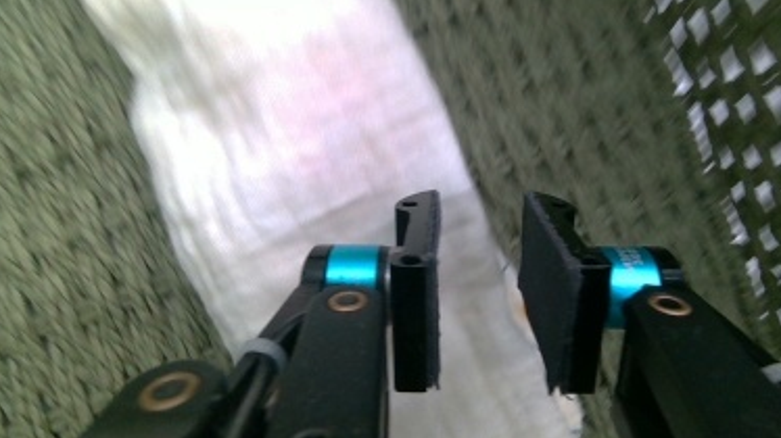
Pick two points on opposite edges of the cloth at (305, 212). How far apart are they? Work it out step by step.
Actual size ≈ 8.3 cm
Edges: (183, 262), (458, 151)
Apparent size = sqrt((458 - 183)^2 + (262 - 151)^2) = 297 px
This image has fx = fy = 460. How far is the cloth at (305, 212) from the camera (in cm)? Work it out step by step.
Depth = focal length * actual size / apparent size = 460 * 8.3 / 297 = 12.9 cm
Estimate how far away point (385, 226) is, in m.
0.132
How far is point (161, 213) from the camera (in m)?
0.125
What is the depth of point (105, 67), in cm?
12.3
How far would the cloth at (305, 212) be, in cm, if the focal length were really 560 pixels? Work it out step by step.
Depth = focal length * actual size / apparent size = 560 * 8.3 / 297 = 15.6 cm
